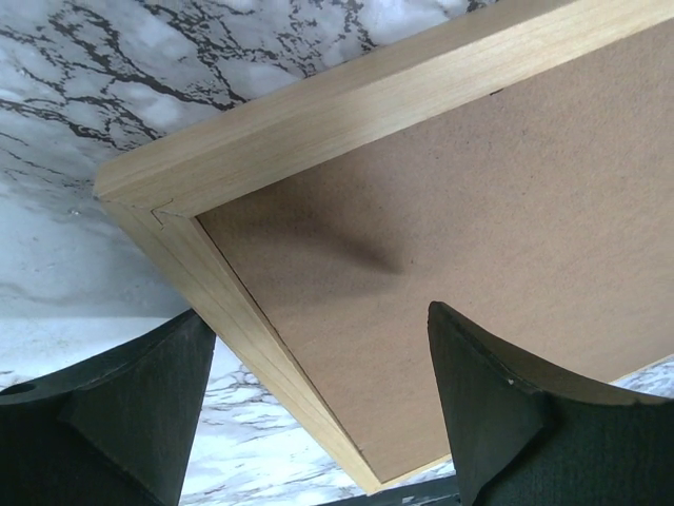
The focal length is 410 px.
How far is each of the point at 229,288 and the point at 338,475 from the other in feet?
0.871

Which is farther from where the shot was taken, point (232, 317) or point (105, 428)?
point (232, 317)

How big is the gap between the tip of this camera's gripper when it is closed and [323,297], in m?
0.008

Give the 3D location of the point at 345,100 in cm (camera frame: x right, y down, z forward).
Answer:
(0.1, -3.8, 9.9)

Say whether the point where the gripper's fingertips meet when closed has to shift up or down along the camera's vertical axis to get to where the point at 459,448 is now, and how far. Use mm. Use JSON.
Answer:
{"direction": "down", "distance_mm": 33}

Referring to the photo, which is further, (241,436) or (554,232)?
(241,436)

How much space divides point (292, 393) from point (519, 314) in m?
0.122

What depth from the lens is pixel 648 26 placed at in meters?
0.115

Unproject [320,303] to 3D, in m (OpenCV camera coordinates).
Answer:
(-0.008, 0.017, 0.157)

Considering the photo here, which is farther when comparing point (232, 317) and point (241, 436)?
point (241, 436)

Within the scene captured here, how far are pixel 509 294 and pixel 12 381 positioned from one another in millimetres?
205

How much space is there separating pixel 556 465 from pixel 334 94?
86 mm

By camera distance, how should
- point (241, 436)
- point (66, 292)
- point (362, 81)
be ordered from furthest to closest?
1. point (241, 436)
2. point (66, 292)
3. point (362, 81)

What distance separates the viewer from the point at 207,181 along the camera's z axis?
4.01 inches

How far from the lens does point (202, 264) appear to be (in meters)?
0.119

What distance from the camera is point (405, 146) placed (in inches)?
4.78

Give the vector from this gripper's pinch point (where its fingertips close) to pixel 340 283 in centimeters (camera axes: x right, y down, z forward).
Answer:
(0.7, -1.0, 0.4)

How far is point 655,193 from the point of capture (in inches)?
7.05

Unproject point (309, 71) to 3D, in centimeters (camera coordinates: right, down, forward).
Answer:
(-0.8, -4.7, 10.4)

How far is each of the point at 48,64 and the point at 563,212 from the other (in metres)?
0.174

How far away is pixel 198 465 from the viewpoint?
23.7 centimetres

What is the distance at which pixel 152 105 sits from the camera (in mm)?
98

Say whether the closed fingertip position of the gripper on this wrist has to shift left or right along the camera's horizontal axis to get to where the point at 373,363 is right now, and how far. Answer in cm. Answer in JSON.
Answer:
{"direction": "right", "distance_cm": 2.2}

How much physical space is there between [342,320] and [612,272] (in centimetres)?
15.1

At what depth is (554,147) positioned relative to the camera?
141 millimetres

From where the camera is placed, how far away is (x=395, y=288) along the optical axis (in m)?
0.165

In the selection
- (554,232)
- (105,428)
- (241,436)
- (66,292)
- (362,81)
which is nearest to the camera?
(105,428)
